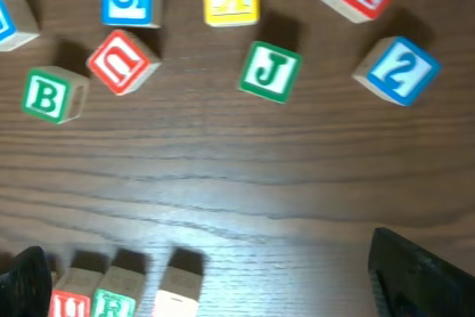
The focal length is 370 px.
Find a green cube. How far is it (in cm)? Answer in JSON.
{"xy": [273, 64], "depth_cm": 21.7}
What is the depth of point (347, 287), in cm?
27.1
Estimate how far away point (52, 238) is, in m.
0.296
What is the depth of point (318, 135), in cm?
25.1
